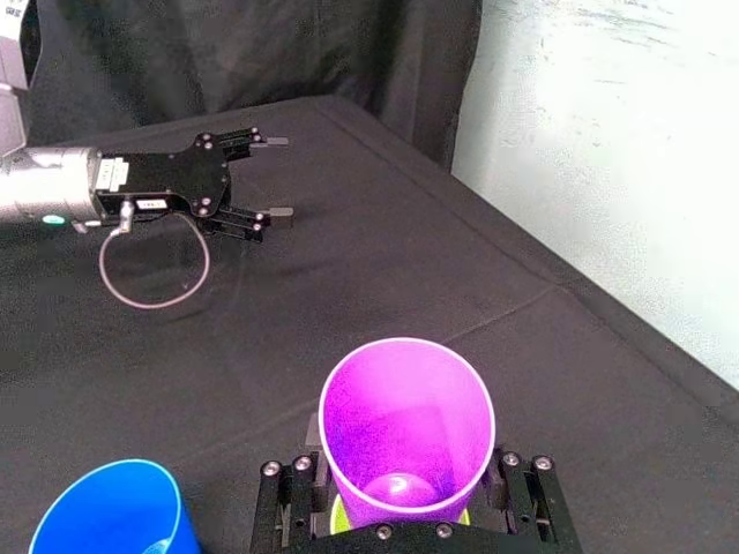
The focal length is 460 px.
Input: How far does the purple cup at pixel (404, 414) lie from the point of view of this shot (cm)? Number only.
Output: 18.8
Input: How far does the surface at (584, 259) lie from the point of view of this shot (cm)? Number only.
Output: 80.0
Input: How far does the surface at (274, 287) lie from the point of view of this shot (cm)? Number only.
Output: 44.5
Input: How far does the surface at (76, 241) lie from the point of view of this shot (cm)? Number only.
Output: 49.6
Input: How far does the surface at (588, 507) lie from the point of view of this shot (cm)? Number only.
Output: 29.3
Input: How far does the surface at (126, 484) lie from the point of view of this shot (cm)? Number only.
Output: 23.7
